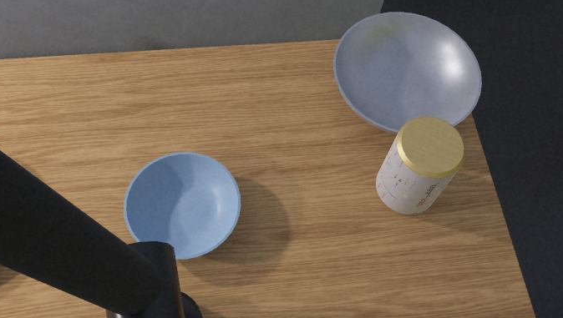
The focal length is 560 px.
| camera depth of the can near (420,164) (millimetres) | 573 |
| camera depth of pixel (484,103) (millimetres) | 1589 |
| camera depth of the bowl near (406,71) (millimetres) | 758 |
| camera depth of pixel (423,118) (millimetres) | 599 |
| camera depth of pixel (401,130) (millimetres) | 593 |
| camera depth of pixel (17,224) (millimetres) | 243 |
